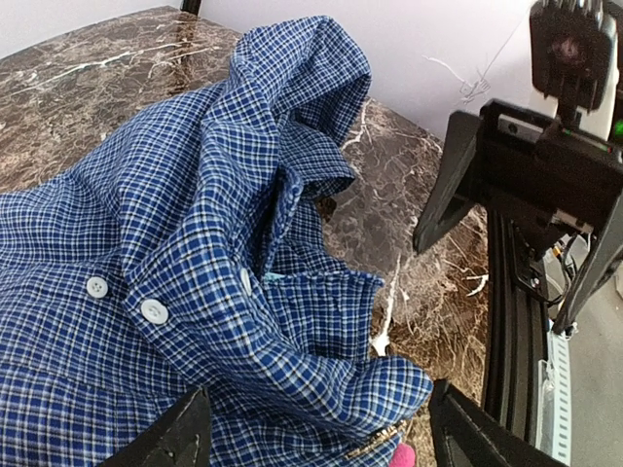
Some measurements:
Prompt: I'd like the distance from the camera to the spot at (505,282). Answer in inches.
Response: 14.0 inches.

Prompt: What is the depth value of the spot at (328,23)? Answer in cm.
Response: 25.0 centimeters.

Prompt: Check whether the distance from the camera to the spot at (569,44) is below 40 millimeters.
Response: No.

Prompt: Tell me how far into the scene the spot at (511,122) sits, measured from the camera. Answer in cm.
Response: 15.1 centimeters.

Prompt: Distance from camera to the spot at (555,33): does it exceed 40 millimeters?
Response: Yes.

